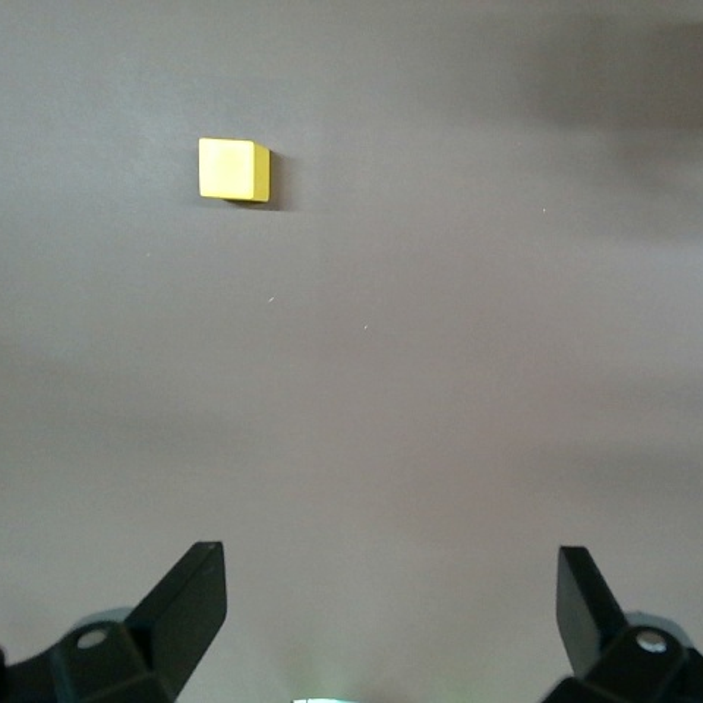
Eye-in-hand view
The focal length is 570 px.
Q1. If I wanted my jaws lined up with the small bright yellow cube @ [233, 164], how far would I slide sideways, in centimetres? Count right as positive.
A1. -16.4

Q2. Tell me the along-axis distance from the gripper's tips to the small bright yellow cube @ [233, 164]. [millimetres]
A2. 362

